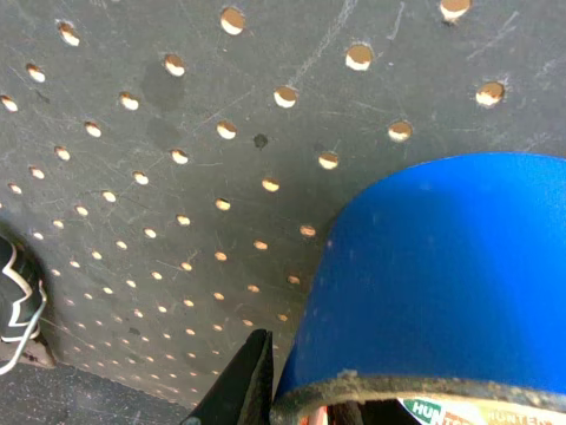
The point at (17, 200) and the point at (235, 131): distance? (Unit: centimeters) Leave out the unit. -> 10.9
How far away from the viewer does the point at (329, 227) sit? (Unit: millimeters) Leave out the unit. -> 112
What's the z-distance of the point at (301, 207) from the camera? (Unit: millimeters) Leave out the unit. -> 111
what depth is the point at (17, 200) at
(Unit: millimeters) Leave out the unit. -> 155
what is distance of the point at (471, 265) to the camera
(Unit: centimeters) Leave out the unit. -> 6.1
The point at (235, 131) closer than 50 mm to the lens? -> no
